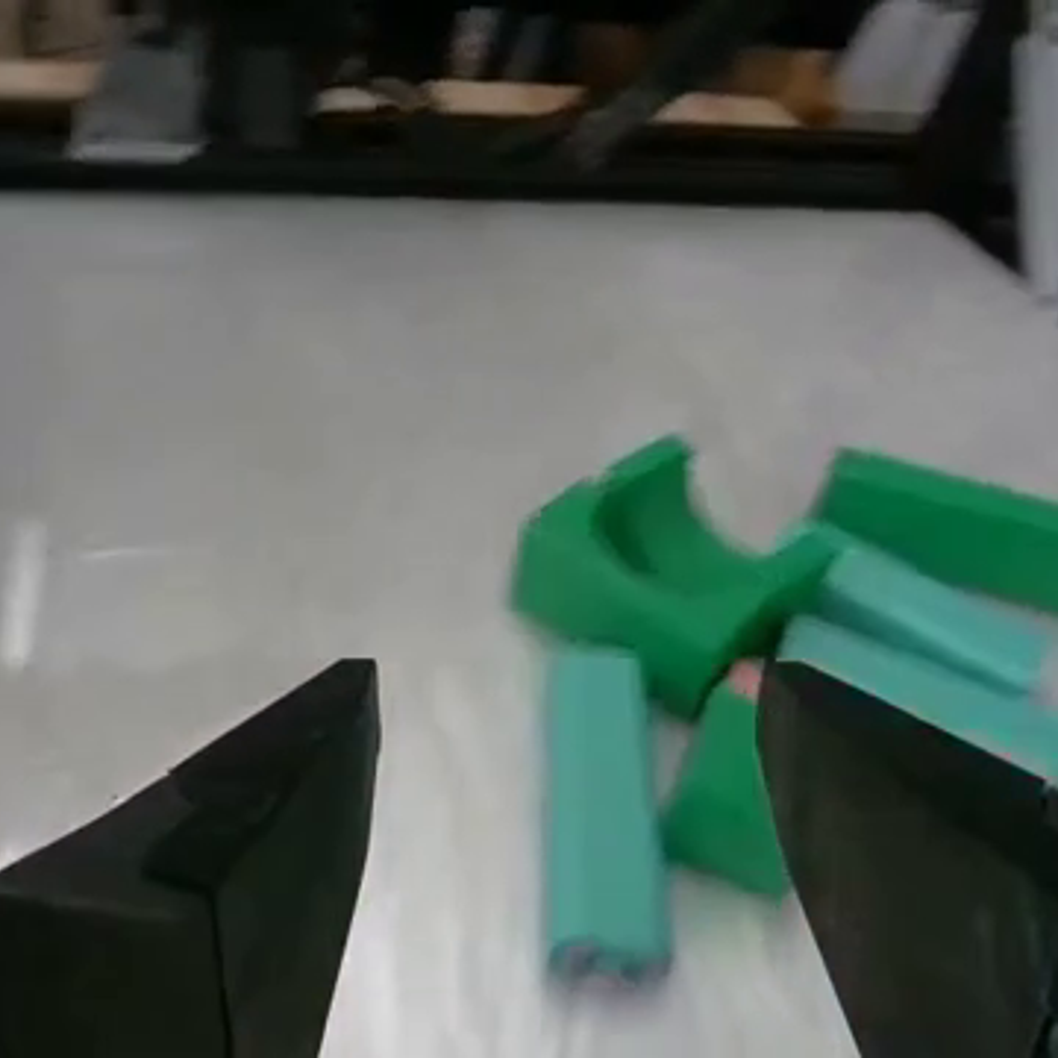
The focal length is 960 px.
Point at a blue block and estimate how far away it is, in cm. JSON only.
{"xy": [606, 880], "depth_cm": 19.2}
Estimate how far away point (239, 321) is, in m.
0.357
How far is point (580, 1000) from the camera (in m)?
0.191
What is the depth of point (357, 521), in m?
0.286
